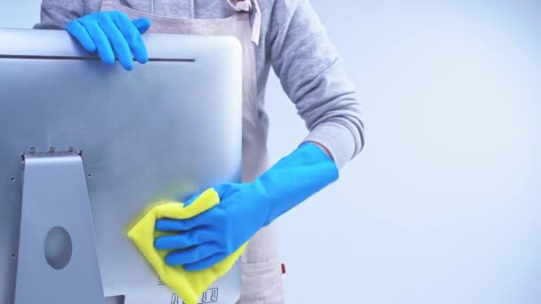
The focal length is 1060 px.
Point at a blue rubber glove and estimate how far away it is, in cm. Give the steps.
Position in the image: (246, 209)
Edges: (165, 259), (329, 157)
Span in the image = √((329 − 165)² + (259 − 157)²) = 193 px
Real span ≈ 28.0 cm
Depth = focal length × real span / span in the image = 1060 × 28.0 / 193 = 153.8 cm
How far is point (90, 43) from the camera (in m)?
1.405
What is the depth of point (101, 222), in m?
1.438
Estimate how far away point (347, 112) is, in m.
1.841
